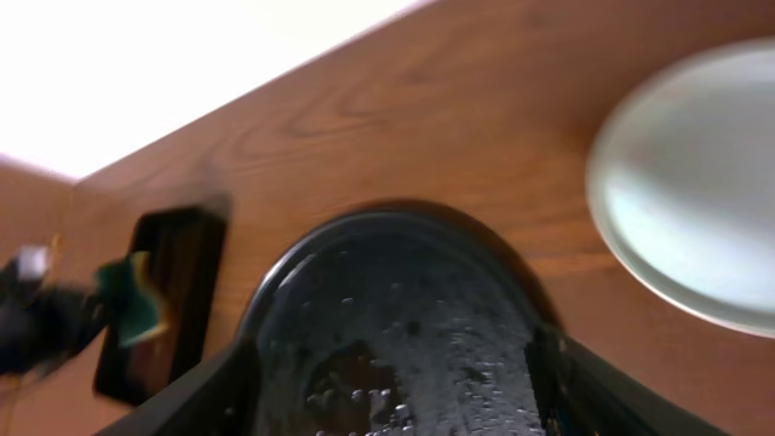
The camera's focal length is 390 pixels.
The top plate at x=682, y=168 is positioned to the gripper's right.
Projected onto the approach axis, the distance from the fingertips to the top plate comes to 19 centimetres.
